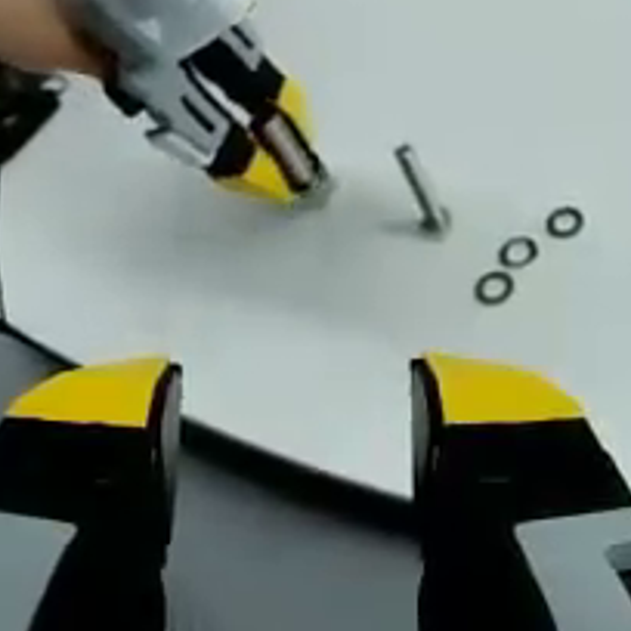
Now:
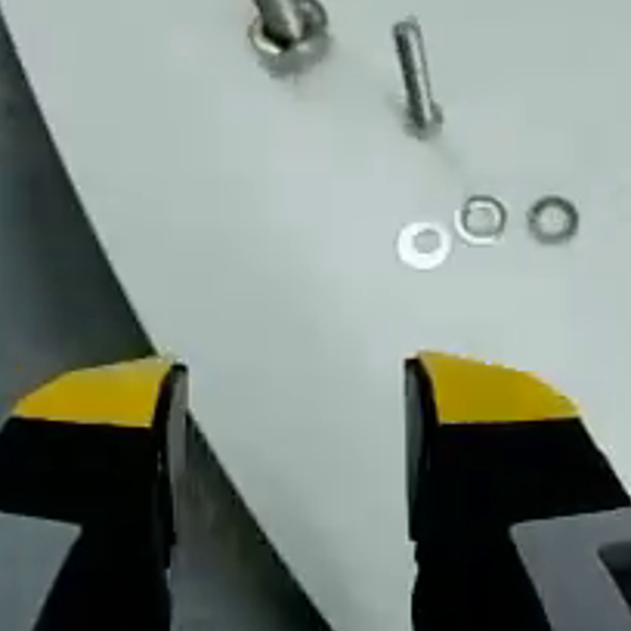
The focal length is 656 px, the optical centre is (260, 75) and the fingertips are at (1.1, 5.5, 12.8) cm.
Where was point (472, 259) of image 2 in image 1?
[530, 278]
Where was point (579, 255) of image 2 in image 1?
[593, 237]
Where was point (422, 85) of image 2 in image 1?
[428, 193]
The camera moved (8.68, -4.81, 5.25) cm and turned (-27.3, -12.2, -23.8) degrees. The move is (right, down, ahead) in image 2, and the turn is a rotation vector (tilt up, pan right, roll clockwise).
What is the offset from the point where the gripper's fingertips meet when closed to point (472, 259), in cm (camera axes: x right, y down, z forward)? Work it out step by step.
Match in image 1: (530, 278)
Lens distortion: too large to triangulate
Depth ≈ 23.0 cm
Right of the camera ≈ 7.9 cm
Down from the camera ≈ 6.9 cm
From the fingertips = (right, down, depth) - fingertips = (7.9, 6.9, 23.0) - (1.1, 5.5, 12.8) = (6.8, 1.4, 10.2) cm
Between the fingers? no
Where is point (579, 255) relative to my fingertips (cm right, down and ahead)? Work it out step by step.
Match in image 1: (593, 237)
Lens distortion: too large to triangulate
Depth ≈ 21.7 cm
Right of the camera ≈ 11.9 cm
Down from the camera ≈ 6.7 cm
From the fingertips = (right, down, depth) - fingertips = (11.9, 6.7, 21.7) - (1.1, 5.5, 12.8) = (10.8, 1.2, 8.9) cm
Between the fingers? no
